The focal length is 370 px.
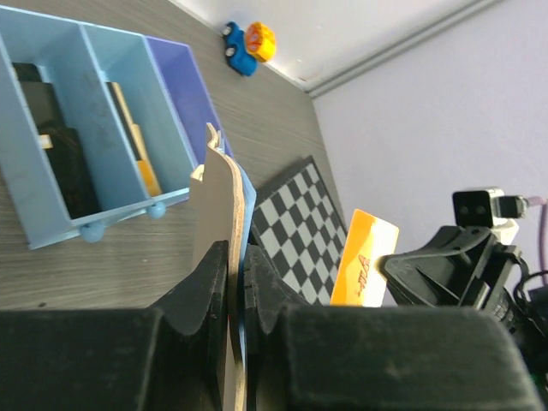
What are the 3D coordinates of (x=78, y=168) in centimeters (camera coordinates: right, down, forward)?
(-16.9, -3.2, 30.4)

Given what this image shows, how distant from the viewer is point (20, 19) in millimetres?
260

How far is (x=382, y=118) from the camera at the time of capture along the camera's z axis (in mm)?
874

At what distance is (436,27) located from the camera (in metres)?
0.819

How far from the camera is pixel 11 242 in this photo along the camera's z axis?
10.49 inches

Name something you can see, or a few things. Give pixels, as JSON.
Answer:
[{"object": "tan card", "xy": [134, 137]}, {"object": "holder", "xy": [220, 197]}]

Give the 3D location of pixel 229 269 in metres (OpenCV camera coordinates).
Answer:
(-0.014, 0.020, 0.116)

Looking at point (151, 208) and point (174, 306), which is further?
point (151, 208)

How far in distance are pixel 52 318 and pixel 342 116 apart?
0.939 m

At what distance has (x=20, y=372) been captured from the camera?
0.029 metres

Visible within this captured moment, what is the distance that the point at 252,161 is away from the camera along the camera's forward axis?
607mm

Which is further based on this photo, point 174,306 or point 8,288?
point 8,288

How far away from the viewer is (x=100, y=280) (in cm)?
32.0

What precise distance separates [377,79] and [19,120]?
805mm

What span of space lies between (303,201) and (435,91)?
40.6cm

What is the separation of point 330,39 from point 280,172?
33.3cm

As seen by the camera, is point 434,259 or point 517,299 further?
point 517,299

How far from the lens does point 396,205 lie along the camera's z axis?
84.1cm
